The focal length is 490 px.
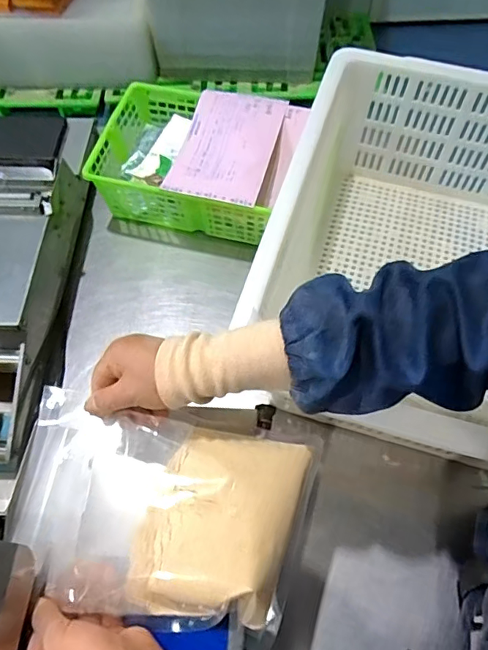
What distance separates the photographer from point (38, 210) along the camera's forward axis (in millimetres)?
655

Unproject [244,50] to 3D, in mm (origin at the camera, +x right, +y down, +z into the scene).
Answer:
(2, -987, 1807)

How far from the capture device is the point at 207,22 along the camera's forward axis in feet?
5.645

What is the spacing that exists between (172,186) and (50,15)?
4.812 feet

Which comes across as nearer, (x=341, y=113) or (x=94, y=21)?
(x=341, y=113)

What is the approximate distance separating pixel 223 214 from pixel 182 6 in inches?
52.81

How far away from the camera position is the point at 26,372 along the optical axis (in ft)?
1.951

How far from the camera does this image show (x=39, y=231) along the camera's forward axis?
643 millimetres

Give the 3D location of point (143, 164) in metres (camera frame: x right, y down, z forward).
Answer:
(-0.158, -0.252, 0.782)

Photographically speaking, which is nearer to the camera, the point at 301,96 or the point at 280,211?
the point at 280,211

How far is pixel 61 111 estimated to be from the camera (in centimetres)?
182.7

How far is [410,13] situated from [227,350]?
2256 mm

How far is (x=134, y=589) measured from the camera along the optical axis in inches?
14.35

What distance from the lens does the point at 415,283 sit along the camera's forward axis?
0.346 metres

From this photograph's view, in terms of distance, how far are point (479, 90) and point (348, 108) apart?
17.3cm

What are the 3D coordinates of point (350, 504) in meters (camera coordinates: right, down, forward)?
(0.127, 0.217, 0.580)

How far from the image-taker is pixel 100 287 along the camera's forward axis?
72.9cm

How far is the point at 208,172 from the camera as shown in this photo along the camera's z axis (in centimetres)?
70.1

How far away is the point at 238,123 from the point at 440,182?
0.334 metres

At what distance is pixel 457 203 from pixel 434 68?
209 mm

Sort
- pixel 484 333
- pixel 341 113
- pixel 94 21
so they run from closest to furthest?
pixel 484 333 → pixel 341 113 → pixel 94 21

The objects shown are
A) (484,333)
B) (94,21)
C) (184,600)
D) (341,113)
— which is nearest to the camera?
(484,333)

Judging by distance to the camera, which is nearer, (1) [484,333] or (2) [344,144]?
(1) [484,333]
